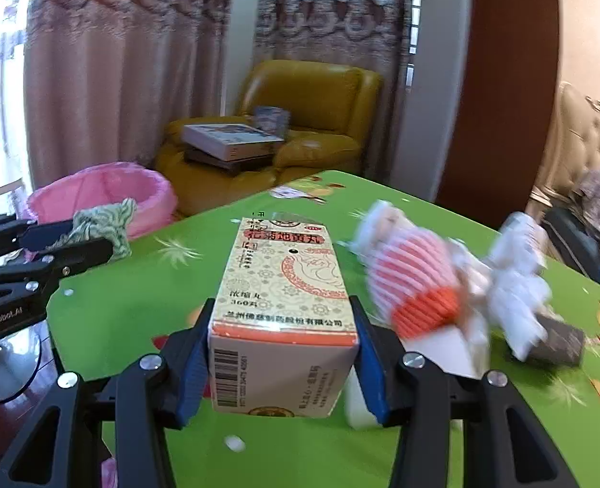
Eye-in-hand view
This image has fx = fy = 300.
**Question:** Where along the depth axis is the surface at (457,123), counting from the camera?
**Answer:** 643 mm

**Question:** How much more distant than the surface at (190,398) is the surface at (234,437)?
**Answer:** 87 mm

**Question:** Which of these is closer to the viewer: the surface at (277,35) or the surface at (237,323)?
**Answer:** the surface at (237,323)

